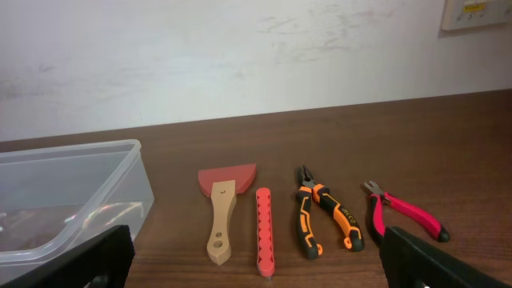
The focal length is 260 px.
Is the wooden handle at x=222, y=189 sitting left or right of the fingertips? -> left
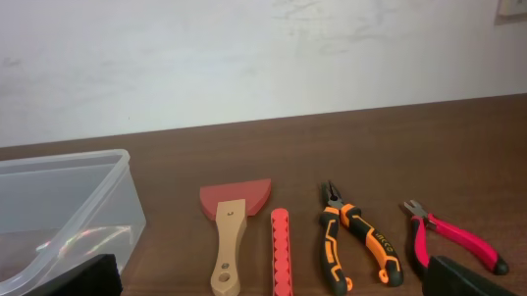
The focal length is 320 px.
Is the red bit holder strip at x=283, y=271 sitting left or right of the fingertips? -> right
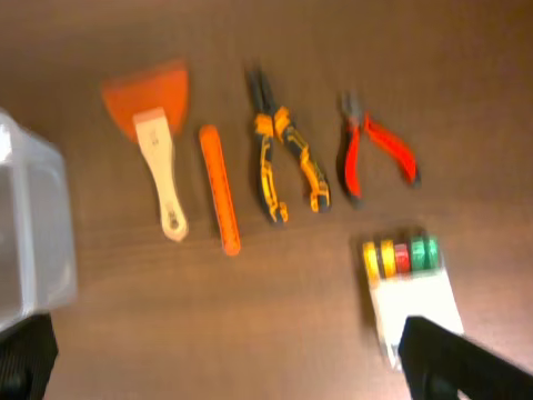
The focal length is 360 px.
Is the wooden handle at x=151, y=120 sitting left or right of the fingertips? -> left
